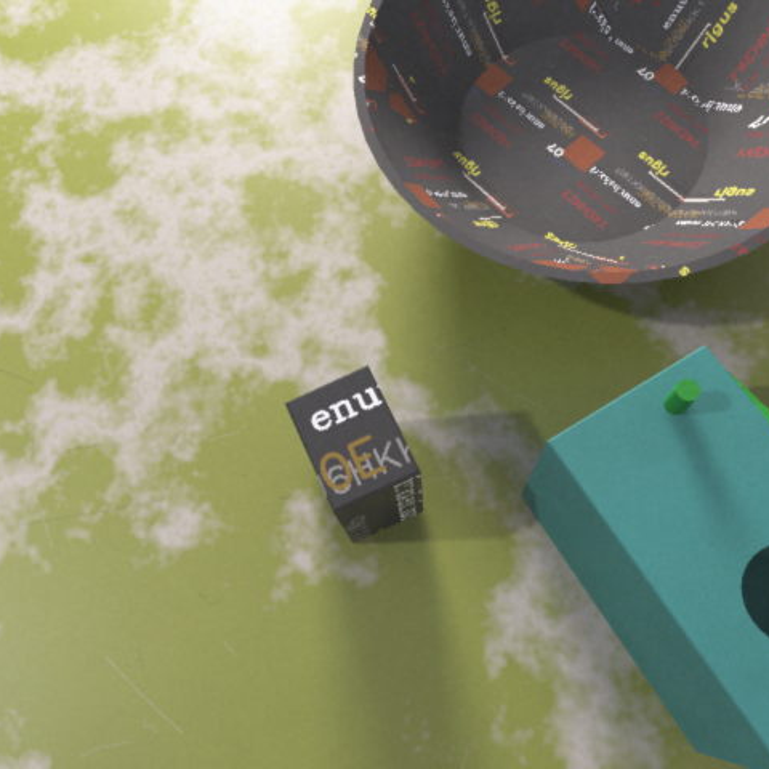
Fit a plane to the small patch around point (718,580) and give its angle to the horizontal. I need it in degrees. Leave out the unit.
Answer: 0
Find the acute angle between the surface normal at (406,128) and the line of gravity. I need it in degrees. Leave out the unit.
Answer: 52
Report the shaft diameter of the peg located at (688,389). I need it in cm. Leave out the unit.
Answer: 0.6
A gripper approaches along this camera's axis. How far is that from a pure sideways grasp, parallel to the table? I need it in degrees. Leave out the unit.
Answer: 71
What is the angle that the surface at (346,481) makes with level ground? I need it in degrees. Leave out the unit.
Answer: 0
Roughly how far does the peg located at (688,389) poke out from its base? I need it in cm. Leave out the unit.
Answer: 1.3
